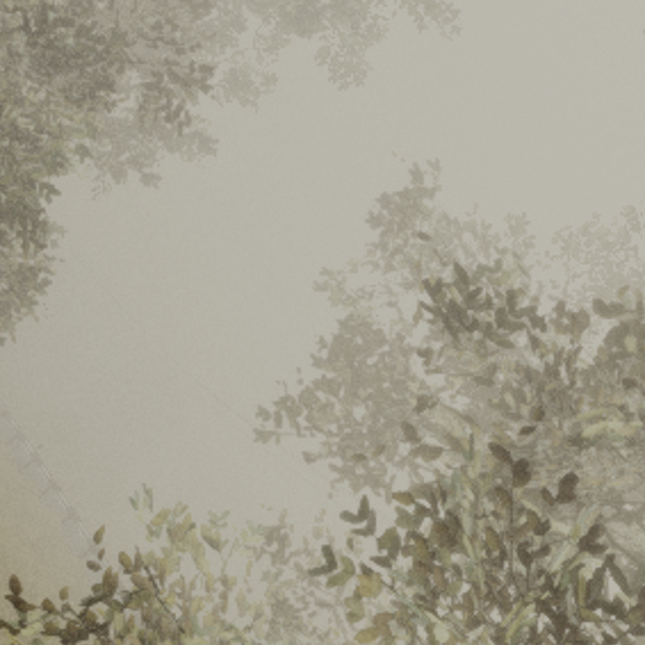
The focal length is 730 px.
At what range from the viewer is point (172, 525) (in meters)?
6.80

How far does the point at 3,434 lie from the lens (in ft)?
108

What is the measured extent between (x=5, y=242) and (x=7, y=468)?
700 inches

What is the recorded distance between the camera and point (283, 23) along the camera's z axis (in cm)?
1509

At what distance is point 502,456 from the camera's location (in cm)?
452

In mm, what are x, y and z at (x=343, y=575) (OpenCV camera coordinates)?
(108, 1826, 5385)

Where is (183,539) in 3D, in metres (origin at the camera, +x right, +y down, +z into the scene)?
(-1.27, 1.91, 6.40)

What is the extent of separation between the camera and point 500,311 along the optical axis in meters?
5.76

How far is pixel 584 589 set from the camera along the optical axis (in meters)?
4.20

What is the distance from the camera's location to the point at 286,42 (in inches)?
606

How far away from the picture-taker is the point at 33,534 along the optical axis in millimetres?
20710
